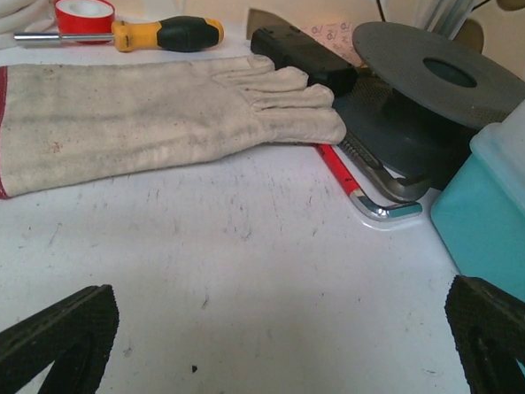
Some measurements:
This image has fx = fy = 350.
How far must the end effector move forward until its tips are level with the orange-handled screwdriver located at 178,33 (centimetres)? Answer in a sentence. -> The axial distance from the jaws to the orange-handled screwdriver located at 178,33 is 28.5 cm.
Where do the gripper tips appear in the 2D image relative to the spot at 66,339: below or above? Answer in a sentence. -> In the 2D image, the gripper tips are above the spot at 66,339.
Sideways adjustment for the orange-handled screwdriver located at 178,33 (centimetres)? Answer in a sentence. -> To line the gripper up with the orange-handled screwdriver located at 178,33, it needs to move 9.7 cm left.
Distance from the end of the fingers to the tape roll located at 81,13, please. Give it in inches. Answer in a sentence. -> Measured at the fingertips, my distance to the tape roll located at 81,13 is 12.8 in.
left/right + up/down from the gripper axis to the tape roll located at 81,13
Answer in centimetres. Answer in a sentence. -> The alignment correction needed for the tape roll located at 81,13 in the gripper's own frame is 17.7 cm left and 6.8 cm up.
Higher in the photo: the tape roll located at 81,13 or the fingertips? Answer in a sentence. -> In the photo, the tape roll located at 81,13 appears higher than the fingertips.
